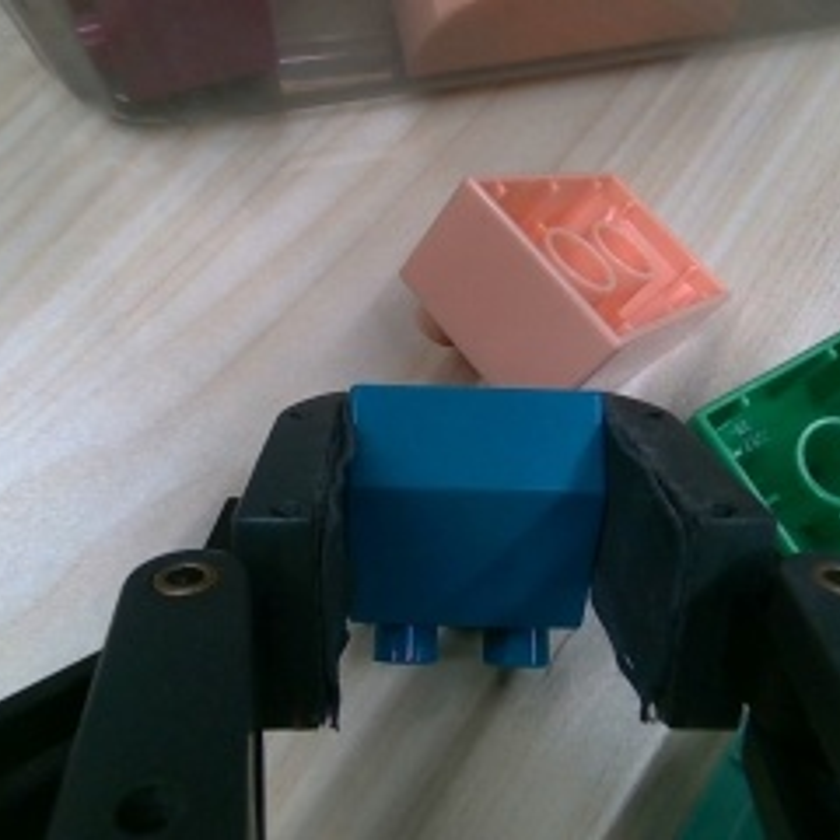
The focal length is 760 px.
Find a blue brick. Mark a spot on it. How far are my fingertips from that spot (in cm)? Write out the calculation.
Where the fingertips would meet: at (470, 471), depth ≈ 11.4 cm
Blue brick: at (470, 516), depth ≈ 8.4 cm
Ahead = object depth − fingertip depth = 8.4 − 11.4 = -3.0 cm
Right of the fingertips ≈ -0.2 cm
Down from the fingertips ≈ 0.3 cm
Total distance = √(ahead² + right² + down²) = √((-3.0)² + (-0.2)² + 0.3²) = 3.0 cm
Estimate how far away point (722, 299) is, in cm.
12.8
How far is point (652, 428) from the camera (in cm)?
8.5
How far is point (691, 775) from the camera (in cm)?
11.3
